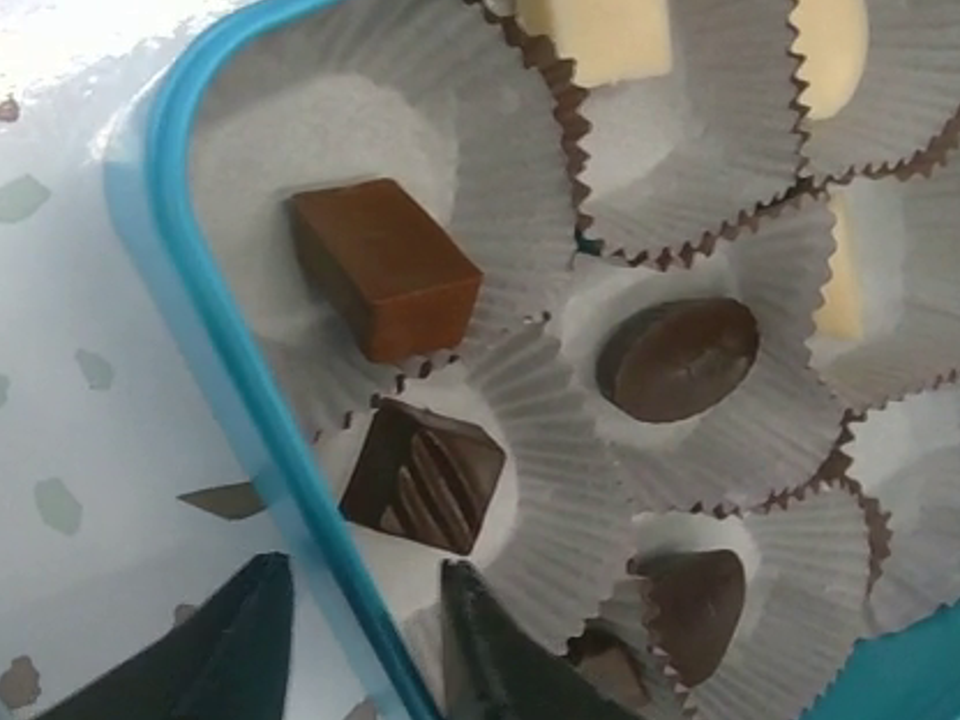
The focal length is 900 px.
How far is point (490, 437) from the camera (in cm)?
18.6
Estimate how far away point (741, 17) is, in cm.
18.8
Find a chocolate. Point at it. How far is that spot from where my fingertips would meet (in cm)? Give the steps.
Where the fingertips would meet: pixel (361, 576), depth ≈ 14.8 cm
Chocolate: pixel (386, 271), depth ≈ 14.8 cm
Ahead = object depth - fingertip depth = 14.8 - 14.8 = 0.0 cm
Right of the fingertips ≈ 0.4 cm
Down from the fingertips ≈ -5.0 cm
Straight-line distance = sqrt(ahead^2 + right^2 + down^2) = sqrt(0.0^2 + 0.4^2 + (-5.0)^2) = 5.0 cm
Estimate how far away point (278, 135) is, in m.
0.163
